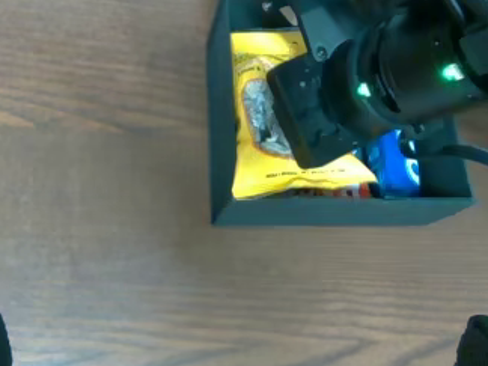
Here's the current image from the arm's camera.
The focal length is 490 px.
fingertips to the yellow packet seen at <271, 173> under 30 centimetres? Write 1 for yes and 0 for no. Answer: 1
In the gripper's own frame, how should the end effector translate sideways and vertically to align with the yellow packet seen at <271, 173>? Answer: right: 3.0 centimetres and down: 8.3 centimetres
